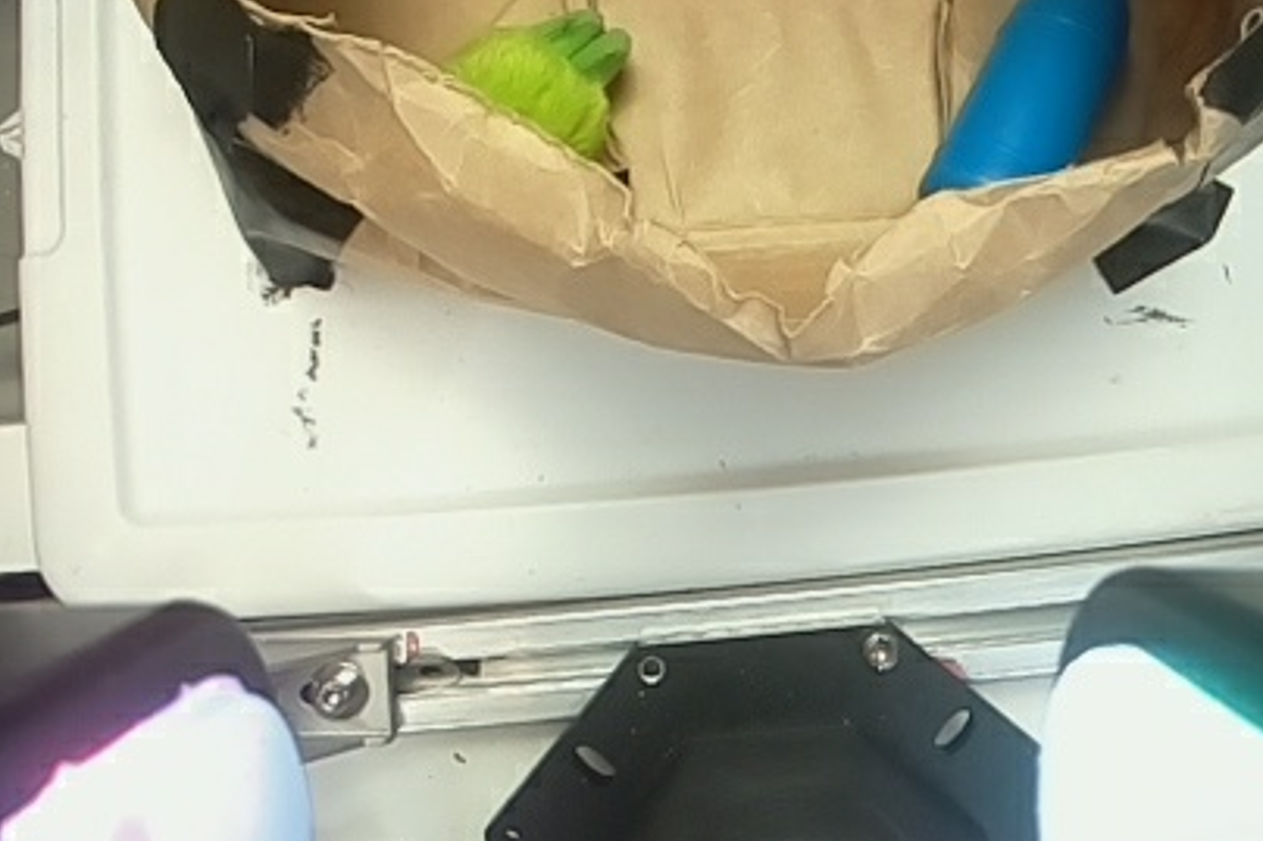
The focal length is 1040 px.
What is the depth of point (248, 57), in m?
0.182
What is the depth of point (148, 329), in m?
0.294
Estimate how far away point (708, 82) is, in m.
0.297
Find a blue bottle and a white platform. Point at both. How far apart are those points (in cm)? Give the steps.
Blue bottle: at (1039, 73), depth: about 26.2 cm
White platform: at (629, 476), depth: about 28.6 cm
Gap across the image: about 15.0 cm
Depth gap = 28.6 - 26.2 = 2.4 cm
Distance = sqrt(gap across the image^2 + depth gap^2) = sqrt(15.0^2 + 2.4^2) = 15.2 cm
